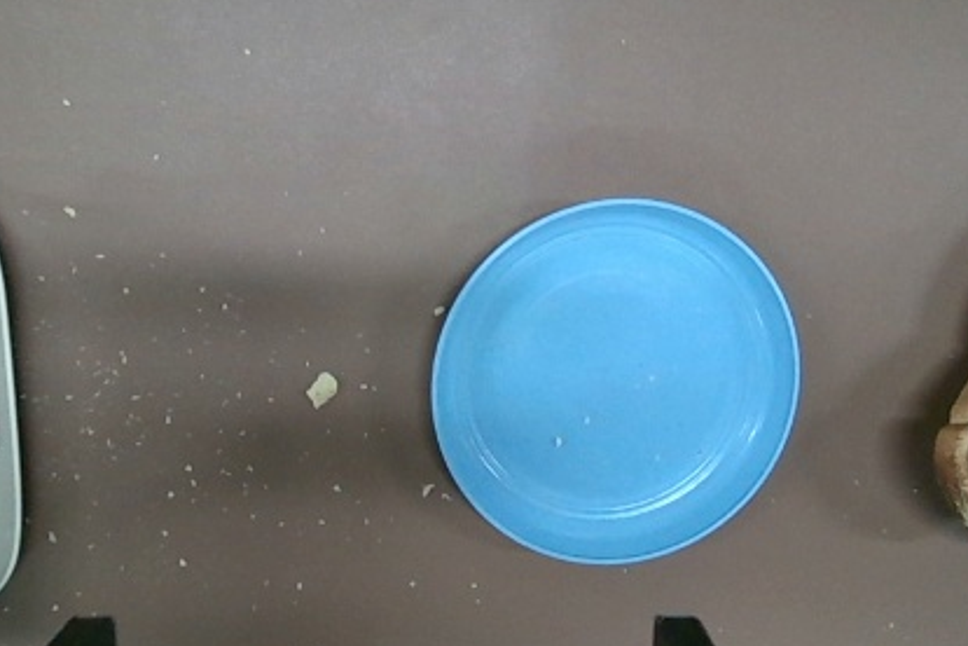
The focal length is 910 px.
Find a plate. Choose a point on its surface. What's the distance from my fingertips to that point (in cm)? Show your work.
Where the fingertips would meet: at (387, 636), depth ≈ 16.4 cm
Plate: at (616, 370), depth ≈ 49.2 cm
Ahead = object depth − fingertip depth = 49.2 − 16.4 = 32.8 cm
Right of the fingertips ≈ 10.3 cm
Down from the fingertips ≈ -2.0 cm
Straight-line distance = √(ahead² + right² + down²) = √(32.8² + 10.3² + (-2.0)²) = 34.4 cm
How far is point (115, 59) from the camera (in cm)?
44.9
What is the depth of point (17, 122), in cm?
44.9
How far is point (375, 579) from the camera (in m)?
0.51
